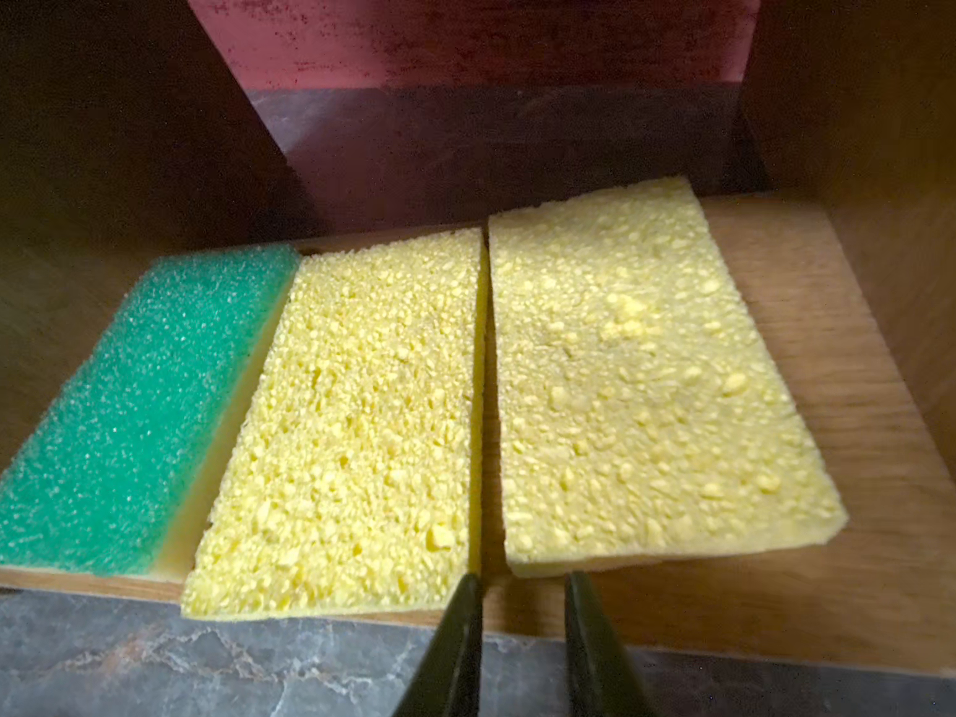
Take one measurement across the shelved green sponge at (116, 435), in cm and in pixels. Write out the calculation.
True size ≈ 11.9 cm
Opposite edges: (67, 572), (182, 255)
Size in pixels = √((182 - 67)² + (572 - 255)²) = 337 px
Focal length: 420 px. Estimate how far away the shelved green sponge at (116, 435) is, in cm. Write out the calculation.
Distance = focal length · true size / size in pixels = 420 · 11.9 / 337 = 14.8 cm
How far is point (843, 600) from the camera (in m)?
0.090
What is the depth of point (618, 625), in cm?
9.3
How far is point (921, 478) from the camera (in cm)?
10.0
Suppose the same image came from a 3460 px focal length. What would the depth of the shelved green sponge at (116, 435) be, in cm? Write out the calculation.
Distance = focal length · true size / size in pixels = 3460 · 11.9 / 337 = 122.2 cm
